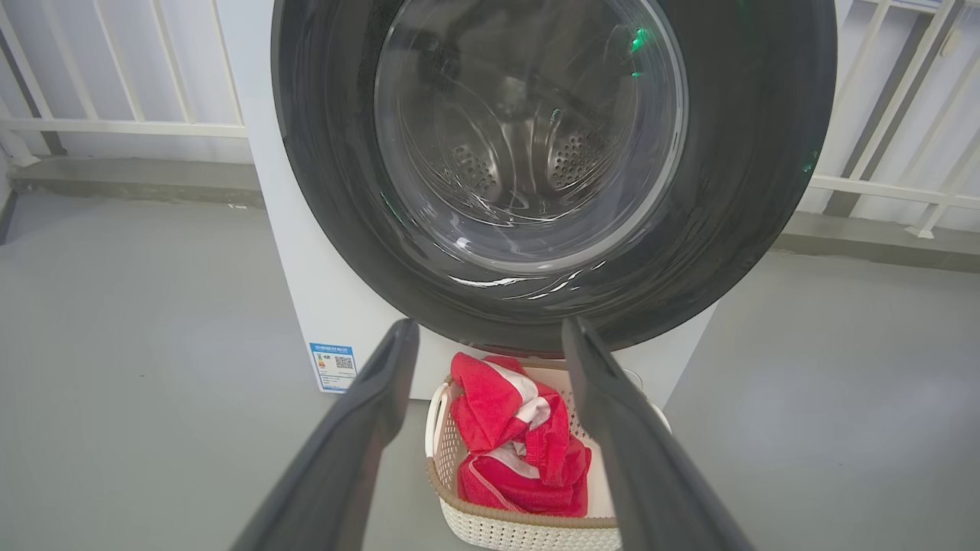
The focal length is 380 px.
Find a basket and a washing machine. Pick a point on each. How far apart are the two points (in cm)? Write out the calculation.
Basket: pixel (494, 529), depth: about 42.3 cm
Washing machine: pixel (536, 158), depth: about 45.4 cm
Gap in the image plane: about 43.7 cm
Depth gap = 45.4 - 42.3 = 3.1 cm
Distance = sqrt(gap in the image plane^2 + depth gap^2) = sqrt(43.7^2 + 3.1^2) = 43.8 cm
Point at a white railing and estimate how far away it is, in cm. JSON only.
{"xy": [86, 125], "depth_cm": 119.9}
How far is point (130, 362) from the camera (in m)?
0.72
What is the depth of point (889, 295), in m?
1.16
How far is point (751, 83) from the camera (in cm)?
32.1
